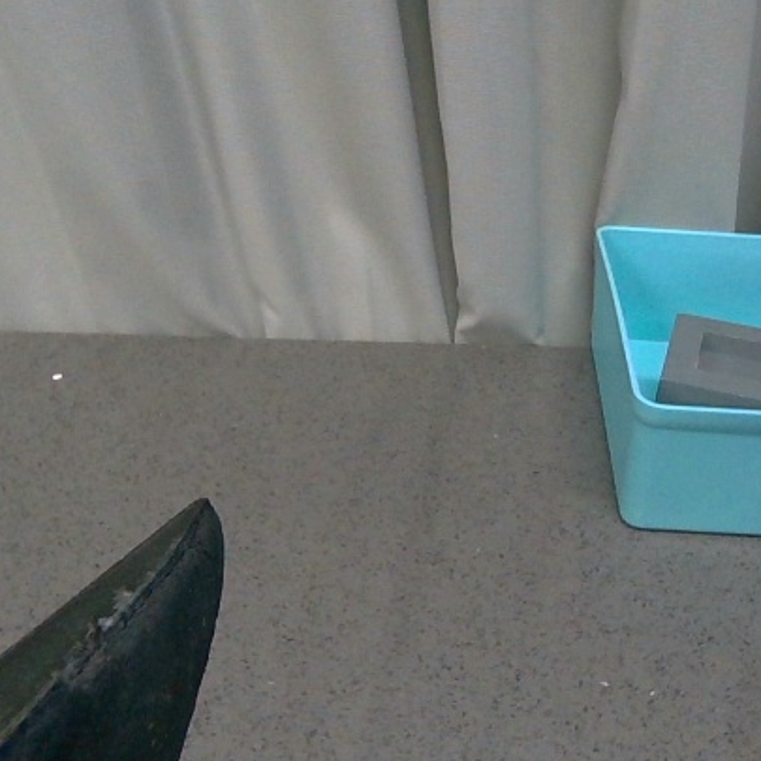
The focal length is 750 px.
Camera view: the blue box at 696,466 left or right of the gripper? Format: JSON
Answer:
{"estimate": "right"}
Going 14 cm along the direction the fingers point: short of the blue box at 696,466 still? Format: JSON
Answer:
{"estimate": true}
